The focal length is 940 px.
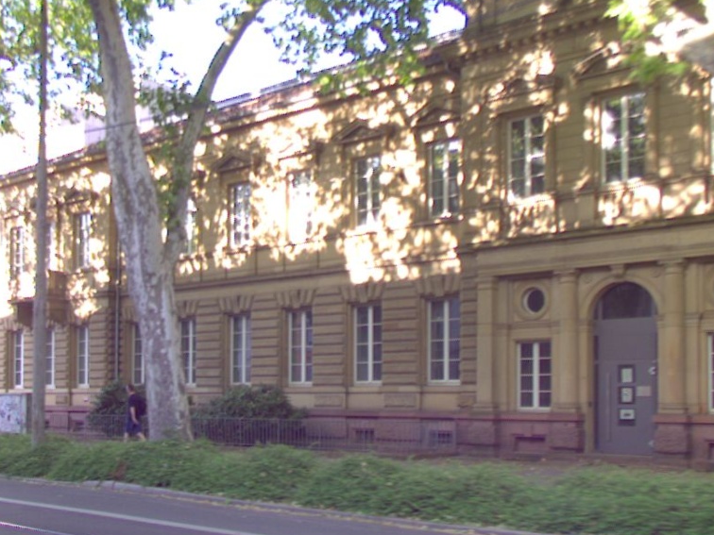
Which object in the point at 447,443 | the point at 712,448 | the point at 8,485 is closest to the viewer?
the point at 8,485

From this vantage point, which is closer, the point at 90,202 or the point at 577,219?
the point at 577,219

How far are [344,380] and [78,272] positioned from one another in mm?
12626

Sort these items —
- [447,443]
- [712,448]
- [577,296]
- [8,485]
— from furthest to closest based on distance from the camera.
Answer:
[447,443], [577,296], [712,448], [8,485]

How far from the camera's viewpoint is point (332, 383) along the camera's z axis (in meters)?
27.1

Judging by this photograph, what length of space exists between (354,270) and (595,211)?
725 cm

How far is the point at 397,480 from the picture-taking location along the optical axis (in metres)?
12.5

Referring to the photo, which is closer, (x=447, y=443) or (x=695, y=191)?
(x=695, y=191)

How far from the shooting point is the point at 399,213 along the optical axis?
26.6 m

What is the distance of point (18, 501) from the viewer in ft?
42.1

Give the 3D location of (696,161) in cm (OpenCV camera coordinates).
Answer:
(706, -209, 2122)

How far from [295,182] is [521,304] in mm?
9302

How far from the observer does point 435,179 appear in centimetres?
2684

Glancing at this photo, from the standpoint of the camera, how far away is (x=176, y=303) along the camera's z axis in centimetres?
1640

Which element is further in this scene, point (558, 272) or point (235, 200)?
point (235, 200)

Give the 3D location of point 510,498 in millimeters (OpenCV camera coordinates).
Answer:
(1875, 2767, 11673)

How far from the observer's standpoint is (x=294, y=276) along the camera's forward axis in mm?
28462

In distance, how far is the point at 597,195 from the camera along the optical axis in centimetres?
2247

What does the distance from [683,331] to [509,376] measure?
4.25 meters

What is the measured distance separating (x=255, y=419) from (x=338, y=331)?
3.85 m

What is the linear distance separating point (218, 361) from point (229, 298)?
203 centimetres

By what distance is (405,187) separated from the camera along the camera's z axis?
87.5 feet

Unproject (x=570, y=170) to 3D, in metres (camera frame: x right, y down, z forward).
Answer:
(4.92, -2.15, 23.15)
